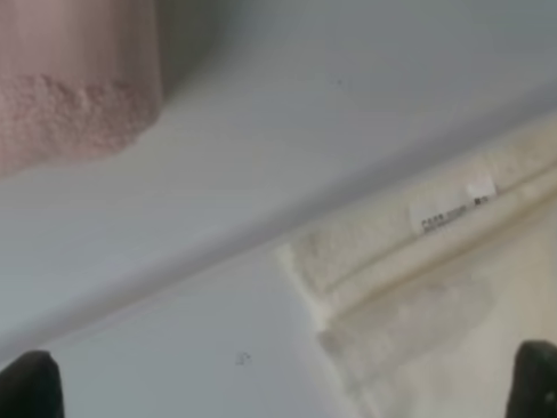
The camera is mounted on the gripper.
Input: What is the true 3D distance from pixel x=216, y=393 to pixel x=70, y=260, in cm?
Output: 6 centimeters
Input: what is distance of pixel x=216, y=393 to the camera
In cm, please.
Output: 22 centimeters
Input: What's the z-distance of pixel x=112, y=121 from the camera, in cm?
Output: 16 centimeters
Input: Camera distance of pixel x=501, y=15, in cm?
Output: 21 centimeters
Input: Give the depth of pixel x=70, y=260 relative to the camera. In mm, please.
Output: 202 millimeters
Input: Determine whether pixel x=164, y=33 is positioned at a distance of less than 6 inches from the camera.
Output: nope
